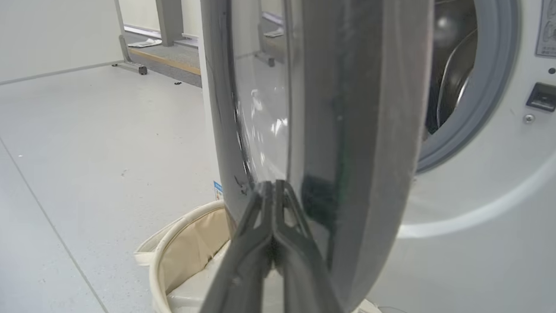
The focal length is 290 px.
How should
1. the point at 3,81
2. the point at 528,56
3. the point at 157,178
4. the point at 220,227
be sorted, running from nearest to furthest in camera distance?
the point at 528,56 → the point at 220,227 → the point at 157,178 → the point at 3,81

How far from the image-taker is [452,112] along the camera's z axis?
31.2 cm

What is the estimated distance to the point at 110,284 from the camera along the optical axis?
0.63m

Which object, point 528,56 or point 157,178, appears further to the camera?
point 157,178

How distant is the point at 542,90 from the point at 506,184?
0.318ft

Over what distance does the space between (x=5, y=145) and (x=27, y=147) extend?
0.11m

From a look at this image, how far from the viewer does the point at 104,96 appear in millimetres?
1656

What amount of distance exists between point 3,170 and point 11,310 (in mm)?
649

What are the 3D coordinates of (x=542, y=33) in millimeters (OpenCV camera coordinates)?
(219, -102, 236)

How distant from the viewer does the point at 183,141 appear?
120.4 cm

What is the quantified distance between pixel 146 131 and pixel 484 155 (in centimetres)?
126.0

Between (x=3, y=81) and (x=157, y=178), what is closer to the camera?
(x=157, y=178)

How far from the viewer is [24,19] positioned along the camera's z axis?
1558 millimetres

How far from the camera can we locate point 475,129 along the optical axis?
11.88 inches

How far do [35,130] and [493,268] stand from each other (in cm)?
162.9

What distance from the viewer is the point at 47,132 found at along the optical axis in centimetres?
124.6

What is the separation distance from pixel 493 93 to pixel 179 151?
1.04 m

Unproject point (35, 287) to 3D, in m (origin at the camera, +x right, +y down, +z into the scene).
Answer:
(-0.524, 0.282, 0.617)

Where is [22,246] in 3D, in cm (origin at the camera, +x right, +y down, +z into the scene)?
(-63.6, 22.5, 70.9)

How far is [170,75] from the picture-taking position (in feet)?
6.49

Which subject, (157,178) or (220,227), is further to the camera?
(157,178)

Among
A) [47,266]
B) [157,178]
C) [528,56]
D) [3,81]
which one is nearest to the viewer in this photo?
[528,56]

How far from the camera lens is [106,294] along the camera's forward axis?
2.010ft
